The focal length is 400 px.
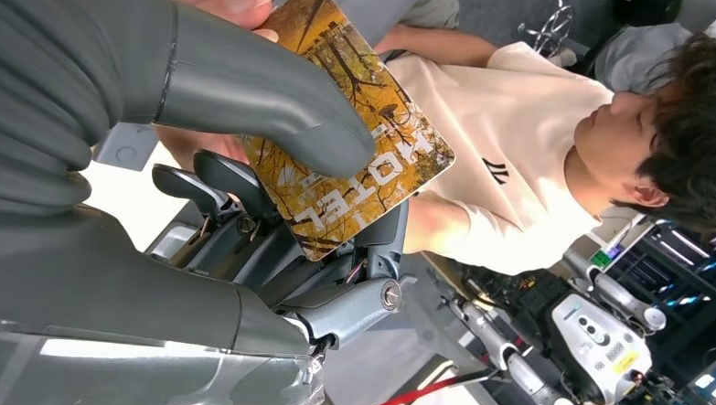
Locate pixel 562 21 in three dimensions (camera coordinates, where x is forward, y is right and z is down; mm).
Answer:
(2274, 1188, -1052)

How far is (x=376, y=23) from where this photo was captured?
52.0cm

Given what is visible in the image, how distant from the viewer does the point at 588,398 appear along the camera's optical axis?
156.1 centimetres

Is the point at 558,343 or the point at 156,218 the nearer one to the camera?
the point at 156,218

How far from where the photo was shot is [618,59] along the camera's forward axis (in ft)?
6.15

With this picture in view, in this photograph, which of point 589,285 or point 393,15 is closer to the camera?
point 393,15

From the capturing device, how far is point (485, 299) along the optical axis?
1.91m

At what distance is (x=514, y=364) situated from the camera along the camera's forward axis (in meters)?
1.65

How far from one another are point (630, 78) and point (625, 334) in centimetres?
117.9

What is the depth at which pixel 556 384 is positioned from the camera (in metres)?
1.59

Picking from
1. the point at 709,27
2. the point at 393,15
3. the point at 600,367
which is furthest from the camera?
the point at 709,27

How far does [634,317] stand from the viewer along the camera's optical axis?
1696 mm

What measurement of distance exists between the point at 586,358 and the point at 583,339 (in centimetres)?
7.4

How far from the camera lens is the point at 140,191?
1.634 feet

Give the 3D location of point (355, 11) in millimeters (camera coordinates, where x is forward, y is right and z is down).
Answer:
(487, -3, -235)

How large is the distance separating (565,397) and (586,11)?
2200 millimetres

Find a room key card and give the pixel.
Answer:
[400,135]

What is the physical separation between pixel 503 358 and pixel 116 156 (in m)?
1.68
